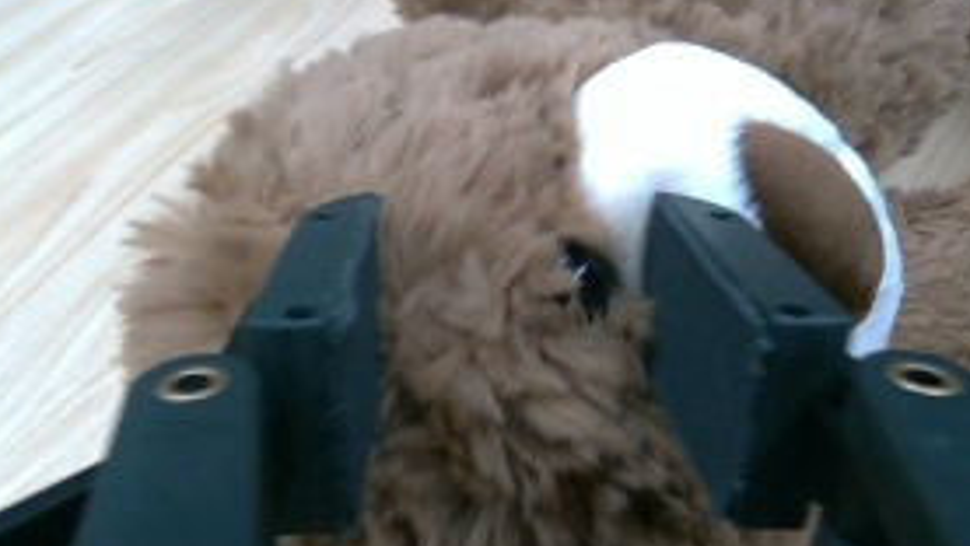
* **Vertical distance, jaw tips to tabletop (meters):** 0.097
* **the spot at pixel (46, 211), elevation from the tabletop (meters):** 0.000
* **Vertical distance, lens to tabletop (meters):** 0.181
